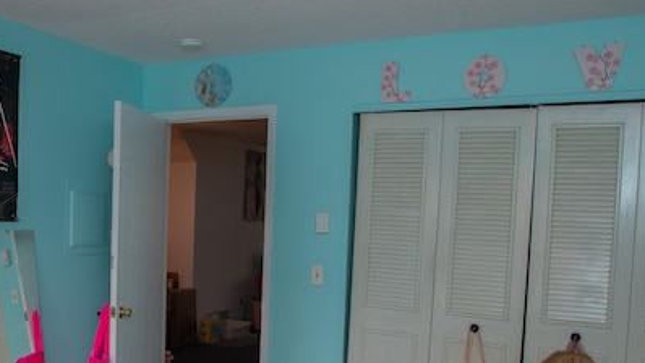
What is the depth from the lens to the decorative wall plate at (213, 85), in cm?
409.4
